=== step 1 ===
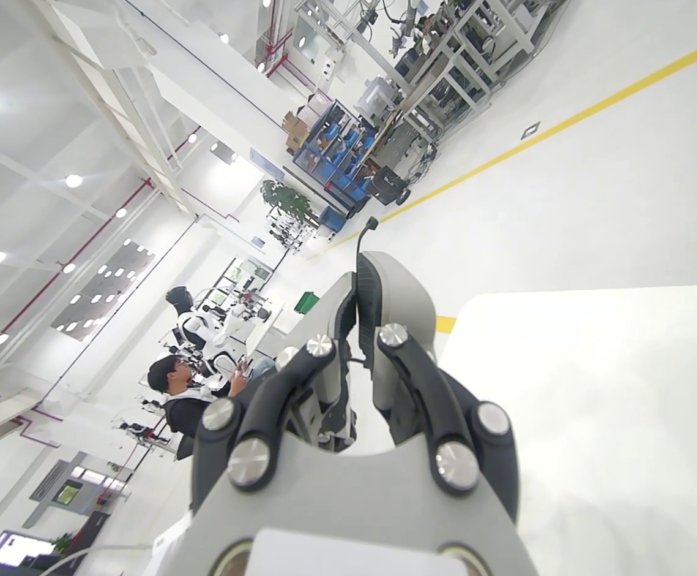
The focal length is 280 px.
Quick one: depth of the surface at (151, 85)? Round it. approx. 4.6 m
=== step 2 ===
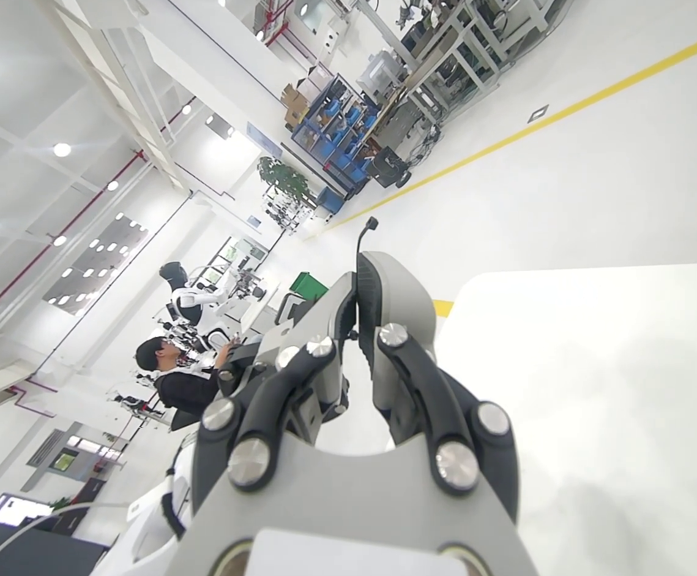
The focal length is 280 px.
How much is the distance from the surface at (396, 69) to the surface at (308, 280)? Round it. approx. 3.3 m
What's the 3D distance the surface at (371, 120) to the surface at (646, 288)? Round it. approx. 4.6 m
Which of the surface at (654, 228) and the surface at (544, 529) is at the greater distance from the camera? the surface at (654, 228)
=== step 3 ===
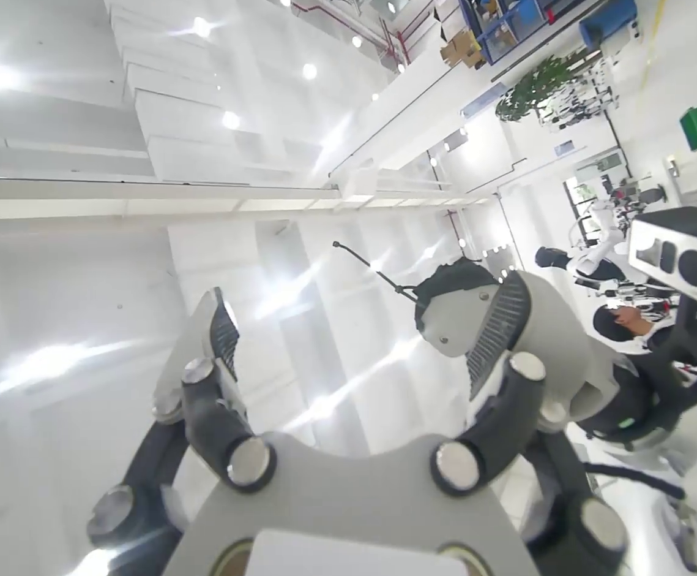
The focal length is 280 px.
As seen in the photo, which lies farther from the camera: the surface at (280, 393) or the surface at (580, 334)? the surface at (280, 393)
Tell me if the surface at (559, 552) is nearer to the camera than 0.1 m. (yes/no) yes
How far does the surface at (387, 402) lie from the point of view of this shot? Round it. approx. 5.4 m
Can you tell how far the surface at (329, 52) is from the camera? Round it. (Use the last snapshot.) approx. 5.7 m
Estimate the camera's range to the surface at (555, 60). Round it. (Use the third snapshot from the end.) approx. 2.3 m
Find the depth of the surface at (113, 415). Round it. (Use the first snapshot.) approx. 5.7 m
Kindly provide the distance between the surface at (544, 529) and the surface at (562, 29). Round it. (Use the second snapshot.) approx. 3.8 m
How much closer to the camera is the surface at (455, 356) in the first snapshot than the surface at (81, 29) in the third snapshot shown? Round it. 2.8 m
